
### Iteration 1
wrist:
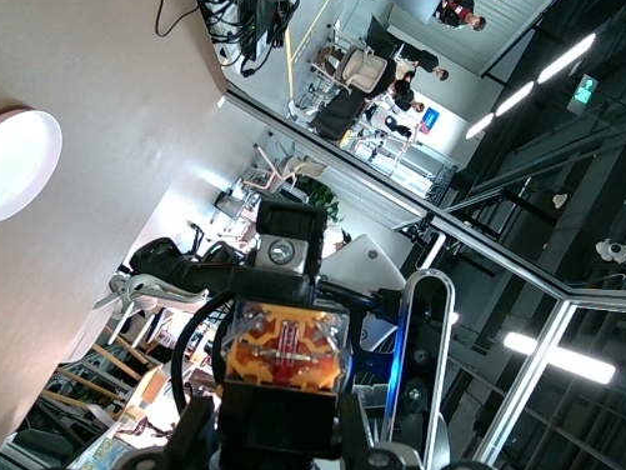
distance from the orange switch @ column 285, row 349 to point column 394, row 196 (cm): 134

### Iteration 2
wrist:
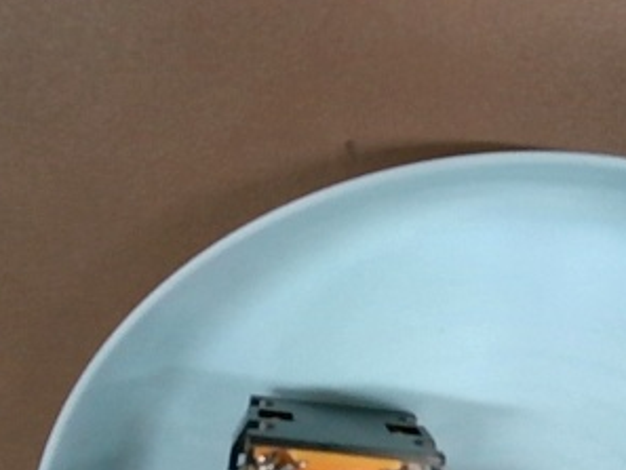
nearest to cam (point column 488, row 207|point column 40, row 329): point column 488, row 207
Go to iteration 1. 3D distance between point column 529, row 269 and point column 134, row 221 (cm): 111
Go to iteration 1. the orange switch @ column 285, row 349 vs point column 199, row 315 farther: point column 199, row 315
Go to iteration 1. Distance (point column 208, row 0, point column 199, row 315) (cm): 95
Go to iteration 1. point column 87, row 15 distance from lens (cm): 70
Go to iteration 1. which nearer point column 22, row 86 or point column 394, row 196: point column 22, row 86
